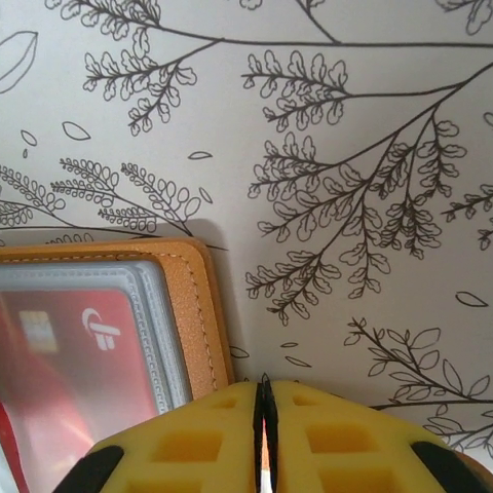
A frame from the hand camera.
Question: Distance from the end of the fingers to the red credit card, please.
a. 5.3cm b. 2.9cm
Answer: a.

